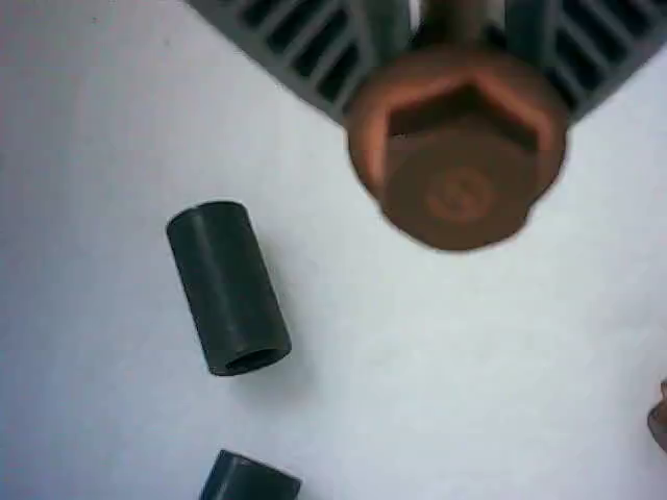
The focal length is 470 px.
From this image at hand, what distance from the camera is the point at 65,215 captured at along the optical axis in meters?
0.230

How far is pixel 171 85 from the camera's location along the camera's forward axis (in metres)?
0.213

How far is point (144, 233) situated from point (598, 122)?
0.223 meters

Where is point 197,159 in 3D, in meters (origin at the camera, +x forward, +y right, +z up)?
(0.223, -0.064, 0.042)

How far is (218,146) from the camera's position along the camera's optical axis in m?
0.221

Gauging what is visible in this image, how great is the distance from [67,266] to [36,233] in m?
0.021

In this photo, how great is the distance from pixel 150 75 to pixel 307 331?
0.144 metres

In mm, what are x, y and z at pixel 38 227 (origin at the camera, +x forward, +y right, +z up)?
(231, -144, 10)

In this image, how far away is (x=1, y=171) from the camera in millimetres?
223

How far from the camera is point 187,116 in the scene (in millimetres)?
217

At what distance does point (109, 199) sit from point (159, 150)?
3.5 centimetres

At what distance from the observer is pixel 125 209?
229 mm

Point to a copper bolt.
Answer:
(458, 155)

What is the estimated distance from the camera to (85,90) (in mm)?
213

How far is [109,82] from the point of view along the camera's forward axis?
21.2 centimetres
